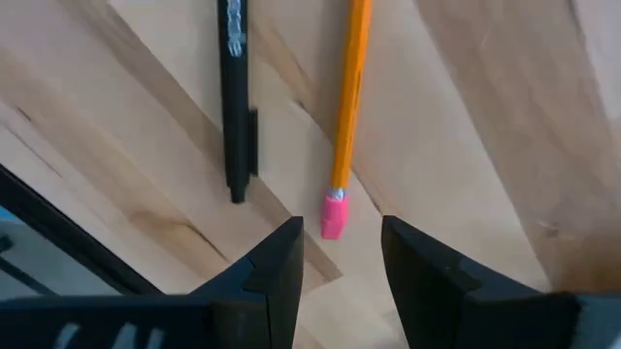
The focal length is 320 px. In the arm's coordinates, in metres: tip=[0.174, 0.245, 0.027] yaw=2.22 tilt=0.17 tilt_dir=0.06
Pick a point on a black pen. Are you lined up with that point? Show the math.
Black pen: at (236, 97)
Going straight down, the gripper lands at: (348, 184)
Gap right in the image: about -0.044 m
Gap up in the image: about 0.037 m
Image right, in the arm's axes = (cos(yaw), sin(yaw)) = (cos(2.22), sin(2.22)) = (-0.605, 0.797)
Image up, in the arm's axes = (-sin(yaw), cos(yaw)) = (-0.797, -0.605)
Move = gap right * image right + gap up * image up = -0.044 * (-0.605, 0.797) + 0.037 * (-0.797, -0.605) = (-0.003, -0.057) m
Goal = tip + move = (0.174, 0.245) + (-0.003, -0.057) = (0.171, 0.188) m
Length of the move = sqrt((-0.003)^2 + (-0.057)^2) = 0.057 m
Lined up (within 0.02 m)? 0.057 >= 0.02, so no
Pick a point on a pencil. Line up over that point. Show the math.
Pencil: at (346, 107)
Going straight down, the gripper lands at: (348, 184)
Gap right in the image: about -0.002 m
Gap up in the image: about 0.033 m
Image right, in the arm's axes = (cos(yaw), sin(yaw)) = (cos(2.22), sin(2.22)) = (-0.605, 0.797)
Image up, in the arm's axes = (-sin(yaw), cos(yaw)) = (-0.797, -0.605)
Move = gap right * image right + gap up * image up = -0.002 * (-0.605, 0.797) + 0.033 * (-0.797, -0.605) = (-0.025, -0.022) m
Goal = tip + move = (0.174, 0.245) + (-0.025, -0.022) = (0.149, 0.223) m
Length of the move = sqrt((-0.025)^2 + (-0.022)^2) = 0.033 m
Lined up before moving (within 0.02 m)? 0.033 >= 0.02, so no
